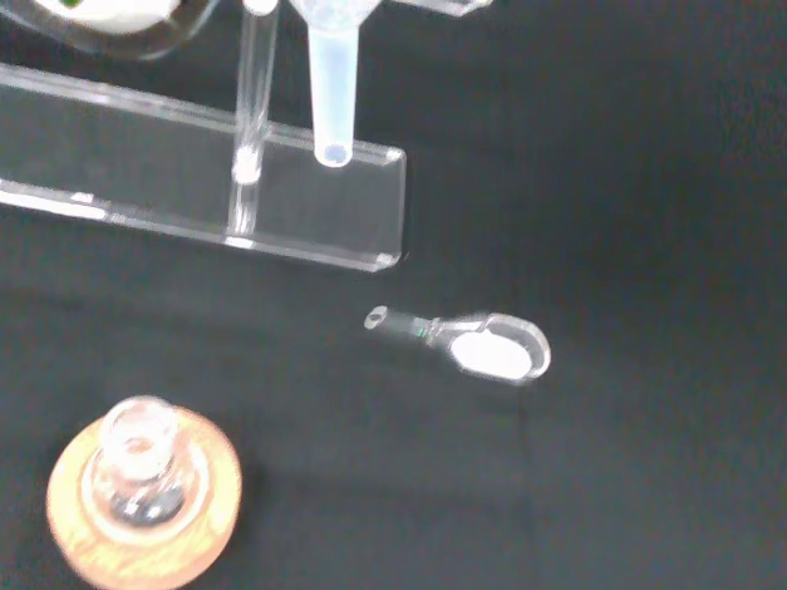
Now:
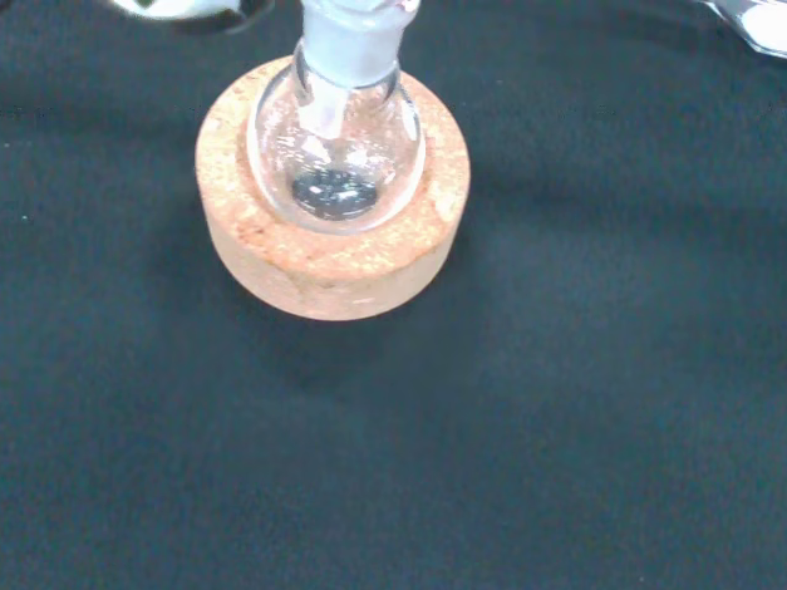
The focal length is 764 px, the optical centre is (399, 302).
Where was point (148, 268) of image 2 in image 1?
[12, 562]
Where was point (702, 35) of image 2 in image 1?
[426, 354]
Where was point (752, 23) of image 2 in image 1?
[459, 346]
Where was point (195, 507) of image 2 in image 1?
out of view
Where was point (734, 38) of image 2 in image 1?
[448, 355]
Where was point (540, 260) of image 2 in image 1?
[295, 538]
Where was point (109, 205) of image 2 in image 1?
out of view
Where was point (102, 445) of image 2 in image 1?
out of view
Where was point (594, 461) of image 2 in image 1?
out of view
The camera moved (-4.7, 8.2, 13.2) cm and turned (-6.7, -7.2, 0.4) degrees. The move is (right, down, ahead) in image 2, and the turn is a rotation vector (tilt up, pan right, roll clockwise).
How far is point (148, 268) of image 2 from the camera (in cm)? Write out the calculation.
In image 1: (12, 562)
Lens distortion: small
With the camera's turn undone = (12, 562) rotated by (6.7, 7.2, -0.4) degrees = (137, 457)
Disparity in y = 457 - 268 = 189 px
Pixels from centre = 457 - 302 = 155 px
Depth = (focal length × move down - pixels from centre × move ahead) / disparity = (764 × 8.2 - 155 × 13.2) / 189 = (6264.8 - 2046) / 189 = 4218.8 / 189 = 22.3 cm
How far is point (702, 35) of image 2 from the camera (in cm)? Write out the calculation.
In image 1: (426, 354)
Lens distortion: small
With the camera's turn undone = (426, 354) rotated by (6.7, 7.2, -0.4) degrees = (523, 264)
Disparity in y = 264 - 35 = 229 px
Pixels from centre = 264 - 302 = -38 px
Depth = (focal length × move down - pixels from centre × move ahead) / disparity = (764 × 8.2 - (-38) × 13.2) / 229 = (6264.8 - (-501.6)) / 229 = 6766.4 / 229 = 29.5 cm
